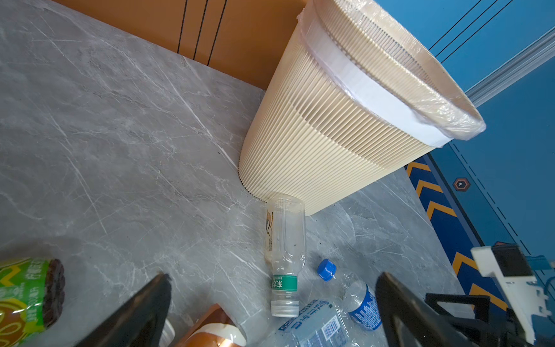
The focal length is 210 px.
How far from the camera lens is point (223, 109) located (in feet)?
1.589

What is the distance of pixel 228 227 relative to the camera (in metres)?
0.357

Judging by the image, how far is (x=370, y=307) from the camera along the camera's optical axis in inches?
13.91

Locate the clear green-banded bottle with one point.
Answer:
(285, 237)

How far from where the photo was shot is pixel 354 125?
0.241m

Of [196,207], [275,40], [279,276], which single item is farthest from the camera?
[275,40]

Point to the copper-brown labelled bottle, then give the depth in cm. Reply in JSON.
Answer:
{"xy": [208, 339], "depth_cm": 22.5}

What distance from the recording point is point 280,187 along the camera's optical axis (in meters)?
0.371

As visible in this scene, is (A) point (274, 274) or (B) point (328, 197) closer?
(A) point (274, 274)

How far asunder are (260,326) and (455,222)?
716mm

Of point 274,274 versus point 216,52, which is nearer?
point 274,274

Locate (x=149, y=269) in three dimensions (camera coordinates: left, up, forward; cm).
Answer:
(16.5, -11.5, 27.8)

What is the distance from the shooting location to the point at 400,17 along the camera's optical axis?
499 millimetres

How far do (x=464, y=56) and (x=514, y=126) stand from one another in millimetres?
241

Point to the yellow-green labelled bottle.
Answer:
(13, 303)

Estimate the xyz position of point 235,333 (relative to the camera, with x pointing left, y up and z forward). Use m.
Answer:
(0.045, -0.160, 0.235)

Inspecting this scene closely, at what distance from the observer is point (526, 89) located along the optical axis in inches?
24.04

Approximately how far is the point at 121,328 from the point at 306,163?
262mm

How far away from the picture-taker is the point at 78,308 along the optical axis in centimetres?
23.1

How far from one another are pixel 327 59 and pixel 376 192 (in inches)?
20.05
